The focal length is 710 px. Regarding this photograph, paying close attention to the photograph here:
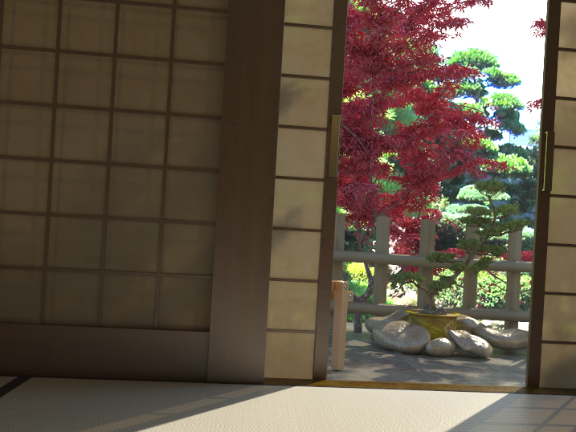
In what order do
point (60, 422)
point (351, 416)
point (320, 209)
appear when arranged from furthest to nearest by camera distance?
1. point (320, 209)
2. point (351, 416)
3. point (60, 422)

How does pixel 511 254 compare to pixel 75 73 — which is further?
pixel 511 254

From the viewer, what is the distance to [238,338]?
327 cm

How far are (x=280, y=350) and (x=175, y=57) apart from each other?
1.48 metres

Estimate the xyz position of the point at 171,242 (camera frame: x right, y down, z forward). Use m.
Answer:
(-0.54, 0.12, 3.36)

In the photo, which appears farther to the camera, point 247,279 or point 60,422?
point 247,279

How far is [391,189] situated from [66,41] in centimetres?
692

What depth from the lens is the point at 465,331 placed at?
519 centimetres

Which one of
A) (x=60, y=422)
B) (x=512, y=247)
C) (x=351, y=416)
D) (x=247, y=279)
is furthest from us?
(x=512, y=247)

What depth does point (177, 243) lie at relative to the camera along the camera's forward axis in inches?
132

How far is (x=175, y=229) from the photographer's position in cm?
336

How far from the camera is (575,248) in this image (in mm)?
3573

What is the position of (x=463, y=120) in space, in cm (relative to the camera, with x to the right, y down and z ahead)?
(180, -97, 722)

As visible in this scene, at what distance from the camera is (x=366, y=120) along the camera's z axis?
6.51 meters

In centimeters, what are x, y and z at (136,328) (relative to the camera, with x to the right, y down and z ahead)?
(-70, 52, 333)

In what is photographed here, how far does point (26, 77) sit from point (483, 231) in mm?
3441

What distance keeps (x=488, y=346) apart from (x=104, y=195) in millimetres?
2961

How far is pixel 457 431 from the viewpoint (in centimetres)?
256

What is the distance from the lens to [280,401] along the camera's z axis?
2.93 metres

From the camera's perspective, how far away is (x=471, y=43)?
32.4ft

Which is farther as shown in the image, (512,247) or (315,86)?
(512,247)

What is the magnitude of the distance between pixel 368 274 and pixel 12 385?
445 centimetres

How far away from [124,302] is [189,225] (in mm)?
465
